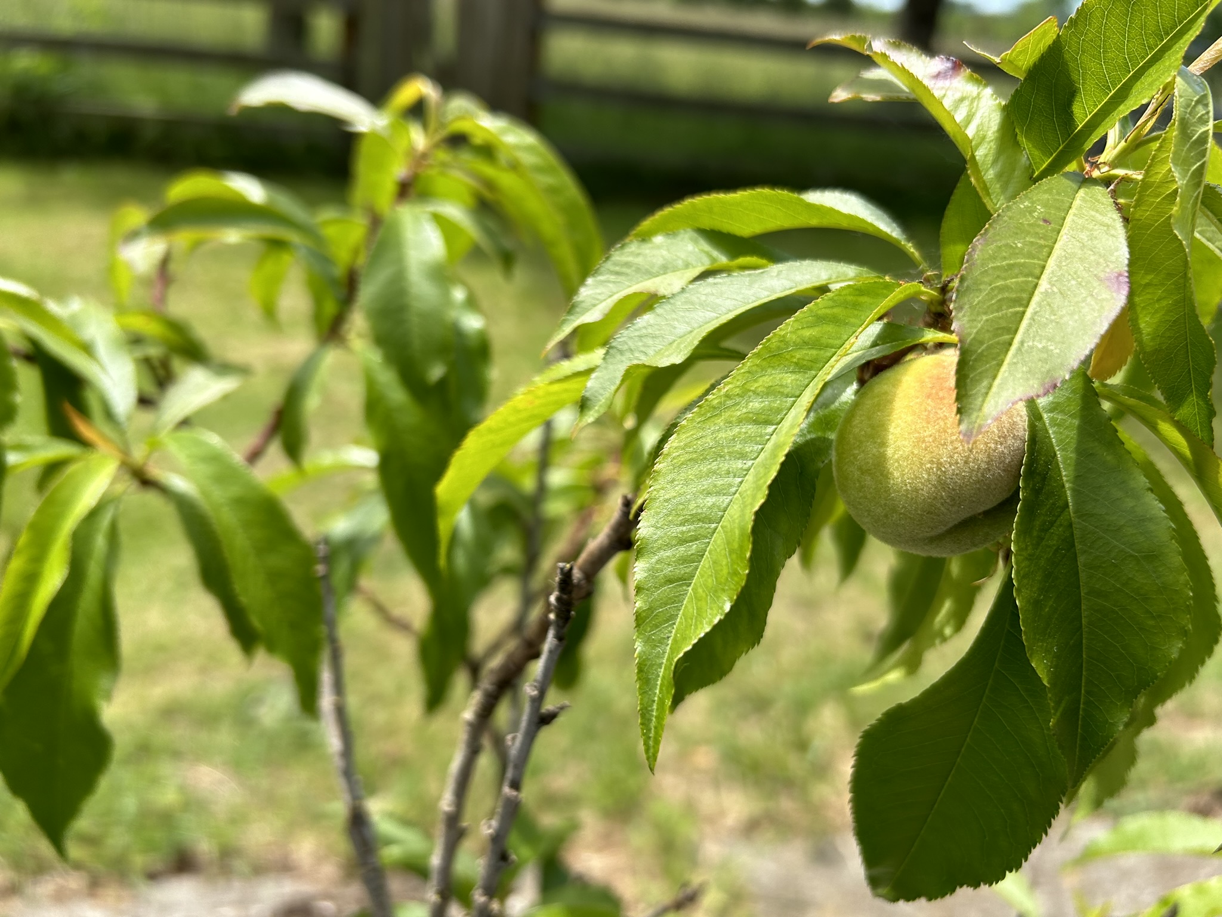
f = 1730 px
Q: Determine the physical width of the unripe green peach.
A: 0.05 m
